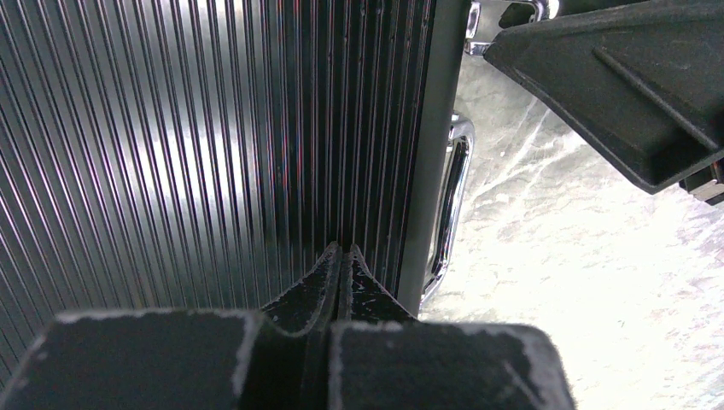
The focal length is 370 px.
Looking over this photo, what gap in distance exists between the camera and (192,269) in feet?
0.567

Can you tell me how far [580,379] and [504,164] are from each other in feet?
0.804

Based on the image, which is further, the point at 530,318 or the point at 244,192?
the point at 530,318

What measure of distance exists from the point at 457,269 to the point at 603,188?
0.107 metres

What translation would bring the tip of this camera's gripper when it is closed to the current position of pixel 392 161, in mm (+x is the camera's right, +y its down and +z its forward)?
(20, -39, 21)

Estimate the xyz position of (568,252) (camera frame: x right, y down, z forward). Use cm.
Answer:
(14.6, 3.2, 25.8)

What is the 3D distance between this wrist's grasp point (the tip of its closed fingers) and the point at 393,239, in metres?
0.047

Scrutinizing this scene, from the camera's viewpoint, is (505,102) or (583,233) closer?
(505,102)

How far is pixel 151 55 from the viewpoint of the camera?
0.433 ft

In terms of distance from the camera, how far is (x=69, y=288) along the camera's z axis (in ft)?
0.539

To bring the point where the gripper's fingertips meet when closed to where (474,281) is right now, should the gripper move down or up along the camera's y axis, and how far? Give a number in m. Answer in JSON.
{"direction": "down", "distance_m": 0.034}

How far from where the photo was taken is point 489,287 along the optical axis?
0.262m

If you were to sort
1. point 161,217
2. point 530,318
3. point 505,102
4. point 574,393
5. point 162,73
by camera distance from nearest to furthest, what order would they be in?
1. point 162,73
2. point 161,217
3. point 505,102
4. point 530,318
5. point 574,393

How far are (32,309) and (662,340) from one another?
1.480ft

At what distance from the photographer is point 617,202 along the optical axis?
9.57 inches

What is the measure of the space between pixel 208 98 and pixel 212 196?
42mm

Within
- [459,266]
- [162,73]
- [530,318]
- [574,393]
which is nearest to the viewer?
[162,73]

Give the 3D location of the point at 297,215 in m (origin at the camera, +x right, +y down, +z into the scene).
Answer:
(-0.030, 0.004, 0.173)

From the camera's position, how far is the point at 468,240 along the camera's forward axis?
0.240 metres

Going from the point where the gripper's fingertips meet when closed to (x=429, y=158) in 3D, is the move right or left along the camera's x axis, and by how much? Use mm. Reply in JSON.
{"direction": "right", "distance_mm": 38}

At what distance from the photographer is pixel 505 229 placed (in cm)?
24.0

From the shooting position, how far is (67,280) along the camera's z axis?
16.2 centimetres

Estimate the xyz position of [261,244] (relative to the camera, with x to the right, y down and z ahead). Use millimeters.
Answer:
(-47, 18, 175)

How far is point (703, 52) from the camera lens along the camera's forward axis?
0.112m

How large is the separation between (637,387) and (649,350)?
52 mm

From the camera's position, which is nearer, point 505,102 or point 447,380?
point 447,380

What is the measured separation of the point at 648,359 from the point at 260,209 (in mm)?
377
